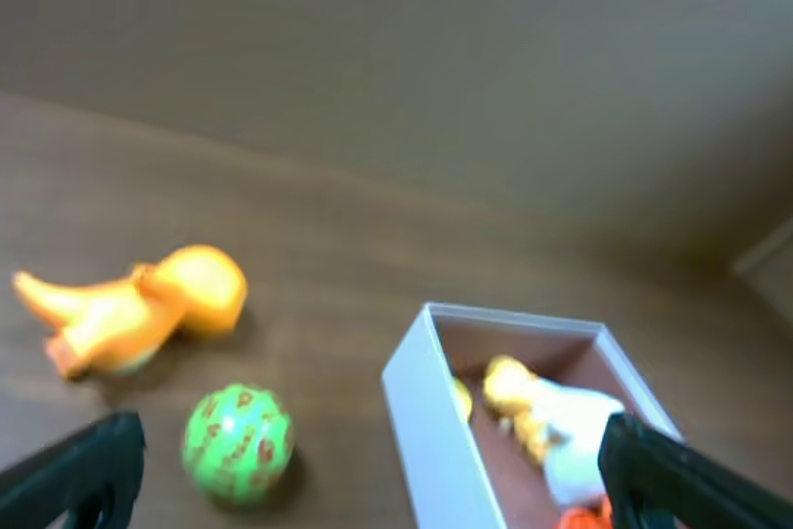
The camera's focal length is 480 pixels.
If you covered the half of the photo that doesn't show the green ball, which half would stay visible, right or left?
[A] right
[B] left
B
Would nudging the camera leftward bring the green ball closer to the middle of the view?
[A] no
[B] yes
B
